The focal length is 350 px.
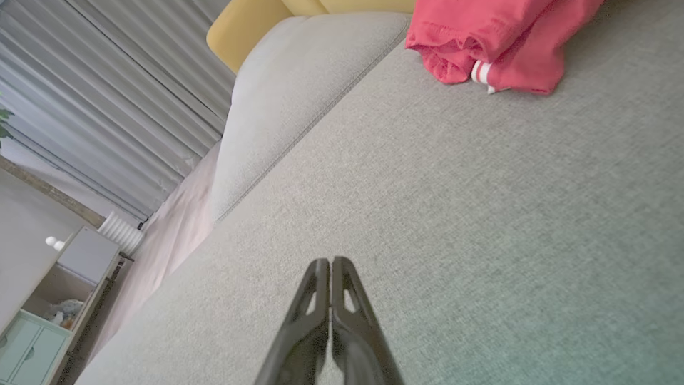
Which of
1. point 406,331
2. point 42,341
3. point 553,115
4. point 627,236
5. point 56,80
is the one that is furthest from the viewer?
point 56,80

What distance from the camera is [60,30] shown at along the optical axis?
10.107 ft

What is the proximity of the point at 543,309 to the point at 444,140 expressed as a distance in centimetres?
12.2

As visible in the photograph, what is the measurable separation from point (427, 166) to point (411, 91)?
0.334 feet

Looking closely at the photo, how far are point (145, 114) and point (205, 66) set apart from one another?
2.504 feet

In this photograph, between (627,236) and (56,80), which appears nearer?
(627,236)

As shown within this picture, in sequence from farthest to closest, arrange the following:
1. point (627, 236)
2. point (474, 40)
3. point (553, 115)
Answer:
point (474, 40)
point (553, 115)
point (627, 236)

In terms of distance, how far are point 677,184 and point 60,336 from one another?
8.920 ft

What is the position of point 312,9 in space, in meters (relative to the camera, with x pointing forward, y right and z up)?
(1.672, -0.132, 0.804)

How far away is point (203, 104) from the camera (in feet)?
11.735

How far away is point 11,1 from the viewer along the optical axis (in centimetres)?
291.9

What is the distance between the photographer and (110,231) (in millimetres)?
3014

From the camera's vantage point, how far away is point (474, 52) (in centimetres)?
23.0

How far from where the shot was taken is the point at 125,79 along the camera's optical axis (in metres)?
3.338

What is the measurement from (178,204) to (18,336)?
150.7 cm

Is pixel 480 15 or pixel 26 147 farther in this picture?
pixel 26 147

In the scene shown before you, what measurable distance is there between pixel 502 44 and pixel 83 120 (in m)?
4.159

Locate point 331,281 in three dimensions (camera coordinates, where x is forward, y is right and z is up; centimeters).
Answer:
(9.1, -0.3, -2.3)

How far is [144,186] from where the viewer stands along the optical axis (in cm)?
374.7

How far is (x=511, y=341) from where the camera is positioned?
0.129 meters

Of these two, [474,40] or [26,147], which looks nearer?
[474,40]

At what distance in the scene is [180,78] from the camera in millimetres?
3442

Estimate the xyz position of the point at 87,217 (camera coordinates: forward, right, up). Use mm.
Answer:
(3060, -2304, -214)
